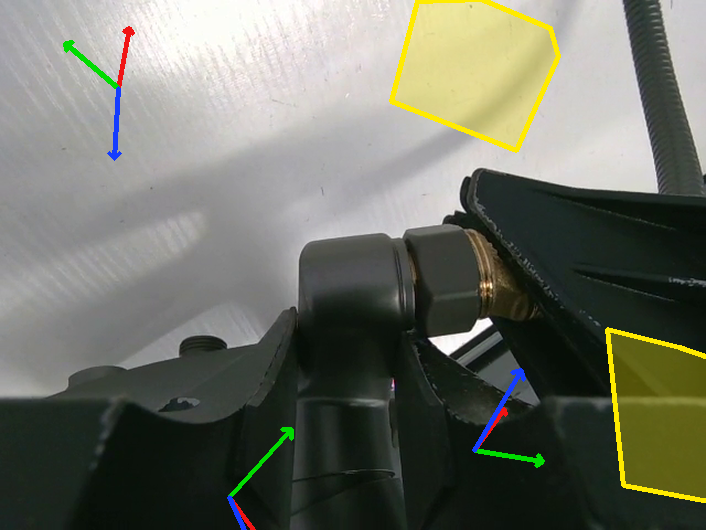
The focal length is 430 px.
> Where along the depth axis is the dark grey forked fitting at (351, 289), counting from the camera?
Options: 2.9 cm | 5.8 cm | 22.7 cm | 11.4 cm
11.4 cm
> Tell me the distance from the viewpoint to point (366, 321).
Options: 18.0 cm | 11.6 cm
11.6 cm
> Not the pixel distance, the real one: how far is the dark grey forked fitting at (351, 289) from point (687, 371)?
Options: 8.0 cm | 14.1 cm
8.0 cm
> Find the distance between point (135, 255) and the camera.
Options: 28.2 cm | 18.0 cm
18.0 cm
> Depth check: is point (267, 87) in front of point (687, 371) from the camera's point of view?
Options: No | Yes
No
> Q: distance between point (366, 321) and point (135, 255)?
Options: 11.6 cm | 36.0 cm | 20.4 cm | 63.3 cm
11.6 cm
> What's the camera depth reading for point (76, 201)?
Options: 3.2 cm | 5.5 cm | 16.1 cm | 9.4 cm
16.1 cm
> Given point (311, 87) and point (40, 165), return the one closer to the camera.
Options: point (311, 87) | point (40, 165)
point (40, 165)
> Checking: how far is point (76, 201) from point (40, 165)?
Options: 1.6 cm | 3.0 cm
1.6 cm
